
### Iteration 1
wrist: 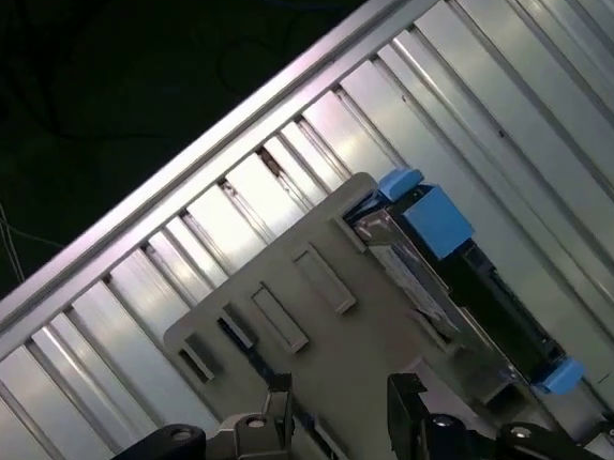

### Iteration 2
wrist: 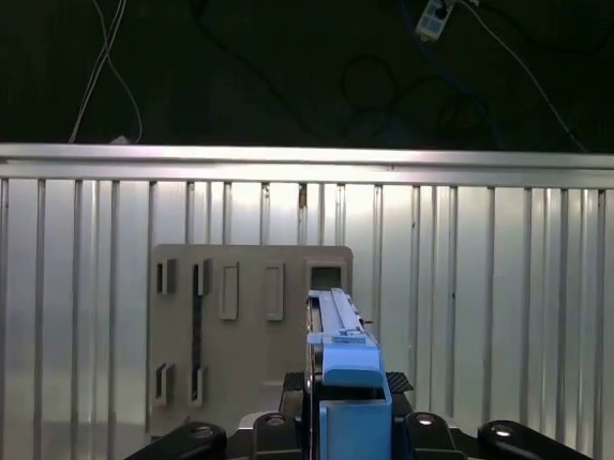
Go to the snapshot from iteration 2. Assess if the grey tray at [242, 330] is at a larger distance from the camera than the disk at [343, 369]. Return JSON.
{"result": true}
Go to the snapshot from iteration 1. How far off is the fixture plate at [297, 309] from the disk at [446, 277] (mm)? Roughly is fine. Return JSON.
{"result_mm": 165}
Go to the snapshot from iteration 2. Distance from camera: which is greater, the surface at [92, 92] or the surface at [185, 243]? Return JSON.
{"result": "surface at [92, 92]"}
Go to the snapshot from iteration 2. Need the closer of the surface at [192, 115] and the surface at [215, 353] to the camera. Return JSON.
{"result": "surface at [215, 353]"}
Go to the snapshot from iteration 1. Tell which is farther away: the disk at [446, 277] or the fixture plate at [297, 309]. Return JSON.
{"result": "fixture plate"}
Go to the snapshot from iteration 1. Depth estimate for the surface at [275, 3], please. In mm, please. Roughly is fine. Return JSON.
{"result_mm": 1160}
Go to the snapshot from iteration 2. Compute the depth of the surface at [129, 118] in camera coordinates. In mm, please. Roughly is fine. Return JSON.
{"result_mm": 1274}
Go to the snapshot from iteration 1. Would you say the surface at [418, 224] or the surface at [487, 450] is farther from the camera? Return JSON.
{"result": "surface at [418, 224]"}
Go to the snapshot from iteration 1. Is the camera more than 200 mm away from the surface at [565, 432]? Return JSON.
{"result": true}
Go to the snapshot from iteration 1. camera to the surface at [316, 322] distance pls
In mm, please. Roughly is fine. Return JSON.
{"result_mm": 328}
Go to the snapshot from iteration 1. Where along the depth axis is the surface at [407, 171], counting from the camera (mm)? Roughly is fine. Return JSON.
{"result_mm": 176}
